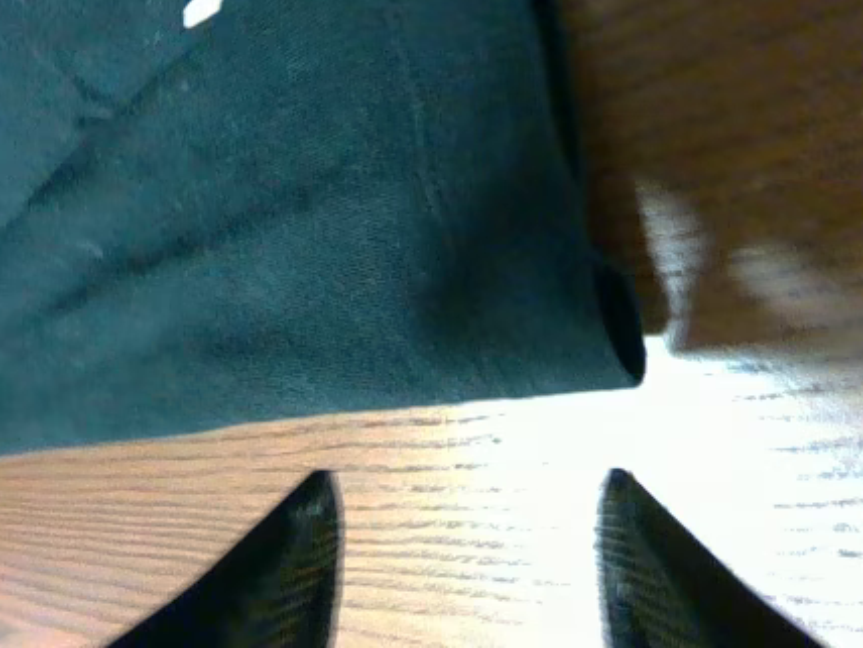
Q1. Euclidean distance, fingertips → the white fleck seen at 202,9, in inches?
A1. around 3.9 inches

Q2. Estimate how far the fabric seen at 212,225 sits to the left or right of the gripper tips. In inches, please.
A2. 2.1 inches to the left

Q3. Please report the up or down distance, in the wrist camera image, between the gripper's pointing line and the fabric seen at 212,225. In inches, please.
A3. 1.0 inches up

Q4. Along the gripper's pointing direction, would the fabric seen at 212,225 lie beyond a 5 inches advance?
A4. no

